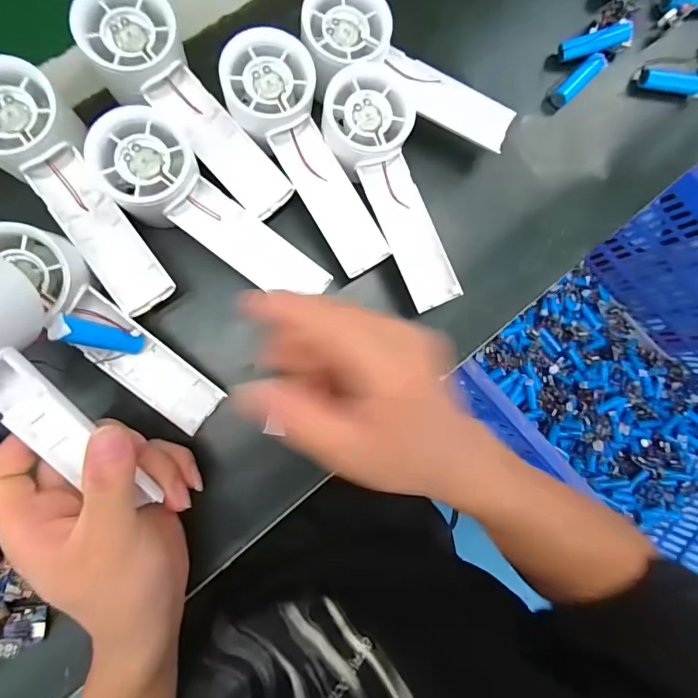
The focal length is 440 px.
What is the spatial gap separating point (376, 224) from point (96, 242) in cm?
17.7

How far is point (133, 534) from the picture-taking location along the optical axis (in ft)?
0.70

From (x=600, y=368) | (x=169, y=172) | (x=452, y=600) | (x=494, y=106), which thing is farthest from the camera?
(x=600, y=368)

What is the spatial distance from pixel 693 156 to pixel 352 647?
444 millimetres

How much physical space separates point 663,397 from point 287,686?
790 millimetres

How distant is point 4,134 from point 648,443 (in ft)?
3.09

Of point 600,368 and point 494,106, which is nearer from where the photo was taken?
point 494,106

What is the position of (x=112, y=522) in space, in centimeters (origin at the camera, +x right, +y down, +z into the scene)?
(-10.8, 7.8, 20.6)

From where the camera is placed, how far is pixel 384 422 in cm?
19.8

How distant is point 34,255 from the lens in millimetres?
236

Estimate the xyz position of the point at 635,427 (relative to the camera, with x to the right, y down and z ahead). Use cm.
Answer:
(50.4, 13.4, 78.8)

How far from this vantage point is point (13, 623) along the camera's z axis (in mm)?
272

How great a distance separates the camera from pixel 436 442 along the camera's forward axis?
211mm

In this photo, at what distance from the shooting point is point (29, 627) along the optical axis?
276 mm

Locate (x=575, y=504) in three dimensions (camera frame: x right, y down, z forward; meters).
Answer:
(0.145, 0.098, 0.291)

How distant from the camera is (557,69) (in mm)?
337

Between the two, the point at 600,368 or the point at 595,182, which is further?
the point at 600,368

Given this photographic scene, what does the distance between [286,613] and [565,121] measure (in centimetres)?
42.6

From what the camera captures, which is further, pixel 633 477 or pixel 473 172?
pixel 633 477

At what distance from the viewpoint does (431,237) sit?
11.30 inches

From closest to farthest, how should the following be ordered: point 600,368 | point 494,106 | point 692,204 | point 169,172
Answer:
point 169,172
point 494,106
point 692,204
point 600,368

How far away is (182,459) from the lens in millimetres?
259

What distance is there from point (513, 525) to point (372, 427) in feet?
0.44
